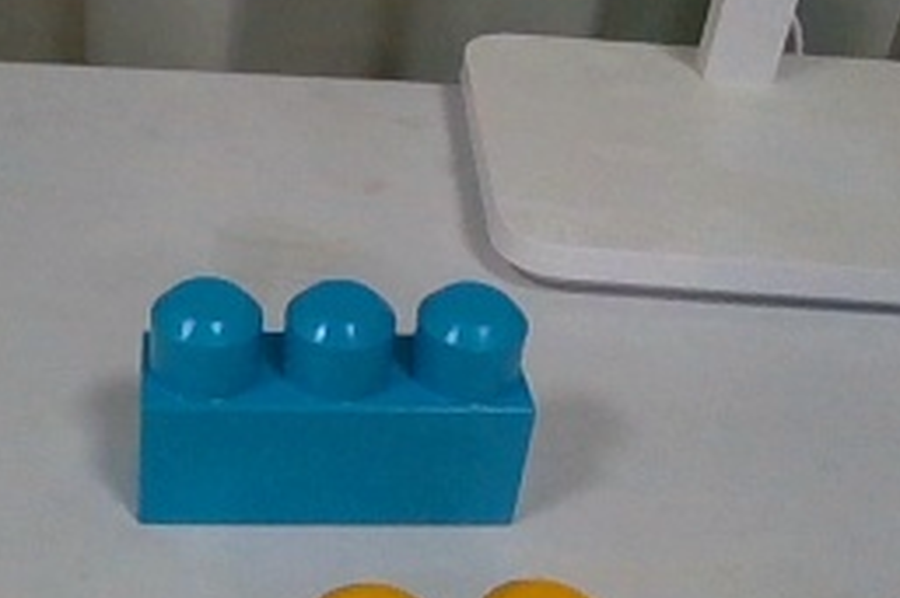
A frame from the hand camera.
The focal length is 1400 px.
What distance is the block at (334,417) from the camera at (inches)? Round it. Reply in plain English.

The camera is separated from the block at (334,417) by 13 inches.

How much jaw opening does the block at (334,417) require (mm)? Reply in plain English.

A grasp on the block at (334,417) requires a jaw opening of about 61 millimetres.

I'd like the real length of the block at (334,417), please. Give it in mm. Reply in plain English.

Measured along its longest side, the block at (334,417) is about 92 millimetres.

